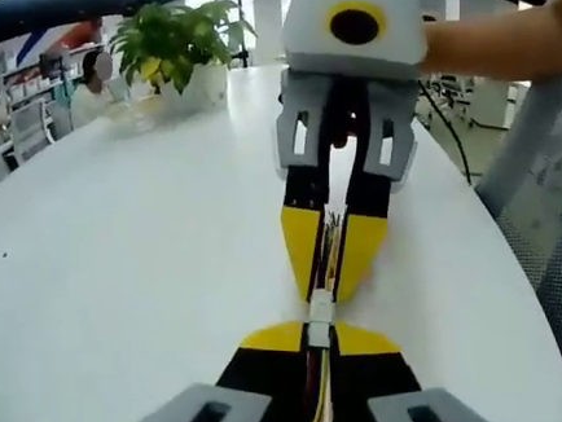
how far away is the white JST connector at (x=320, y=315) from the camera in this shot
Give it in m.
0.128 meters
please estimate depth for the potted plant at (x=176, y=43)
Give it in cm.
52.0 centimeters
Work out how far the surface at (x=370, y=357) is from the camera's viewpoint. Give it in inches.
2.9 inches
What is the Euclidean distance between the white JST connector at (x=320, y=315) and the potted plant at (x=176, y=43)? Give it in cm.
64.7 centimeters
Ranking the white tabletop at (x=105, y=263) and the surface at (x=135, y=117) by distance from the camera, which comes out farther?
The surface at (x=135, y=117)
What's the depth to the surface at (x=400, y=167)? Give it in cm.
13.6 centimeters
